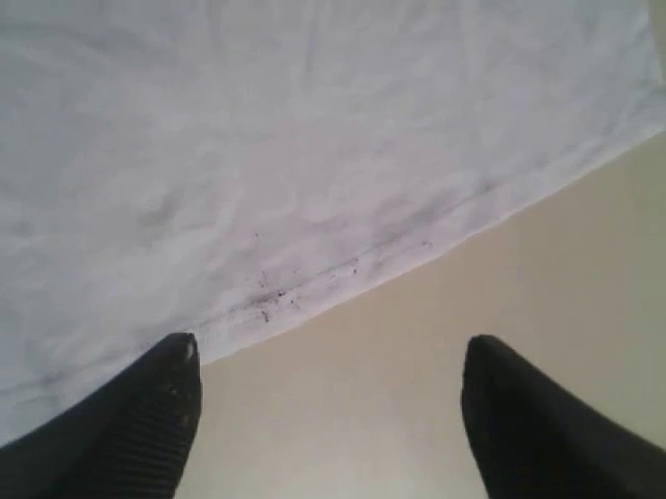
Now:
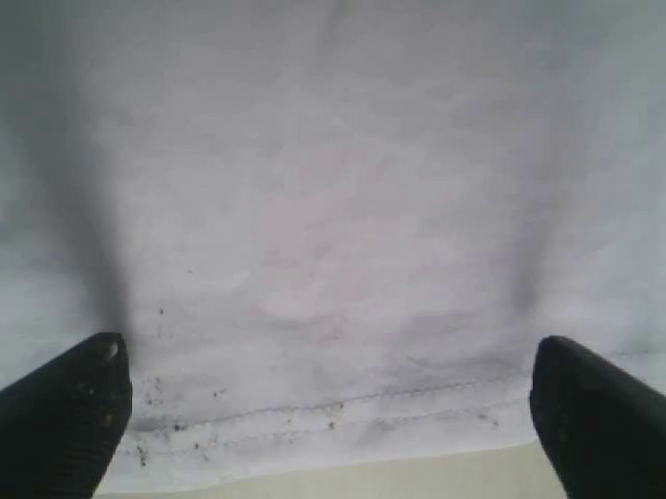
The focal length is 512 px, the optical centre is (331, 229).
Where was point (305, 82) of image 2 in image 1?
[302, 97]
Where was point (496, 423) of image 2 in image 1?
[431, 244]
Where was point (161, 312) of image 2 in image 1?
[257, 235]
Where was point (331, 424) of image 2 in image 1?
[354, 271]
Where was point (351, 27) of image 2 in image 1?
[317, 65]
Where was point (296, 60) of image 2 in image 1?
[295, 87]
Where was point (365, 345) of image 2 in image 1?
[361, 224]
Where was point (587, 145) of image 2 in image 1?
[437, 95]
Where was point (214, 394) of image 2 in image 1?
[294, 272]
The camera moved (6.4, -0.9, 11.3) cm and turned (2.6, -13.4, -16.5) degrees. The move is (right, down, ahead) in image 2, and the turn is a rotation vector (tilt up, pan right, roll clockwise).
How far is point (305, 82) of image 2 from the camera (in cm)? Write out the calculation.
In image 1: (302, 97)
Lens distortion: small
With the camera's turn undone = (302, 97) rotated by (-2.6, 13.4, 16.5) degrees = (457, 133)
Shift in x = 457 - 305 = 152 px
Pixels from centre = 457 - 331 = 126 px
Depth = (focal length · move right - pixels from centre · move ahead) / shift = (512 · 6.4 - 126 · 11.3) / 152 = (3276.8 - 1423.8) / 152 = 1853 / 152 = 12.2 cm
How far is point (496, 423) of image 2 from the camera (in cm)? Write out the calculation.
In image 1: (431, 244)
Lens distortion: small
With the camera's turn undone = (431, 244) rotated by (-2.6, 13.4, 16.5) degrees = (550, 317)
Shift in y = 317 - 423 = -106 px
Pixels from centre = 317 - 229 = 88 px
Depth = (focal length · move down - pixels from centre · move ahead) / shift = (512 · (-0.9) - 88 · 11.3) / (-106) = (-460.8 - 994.4) / (-106) = -1455.2 / (-106) = 13.7 cm
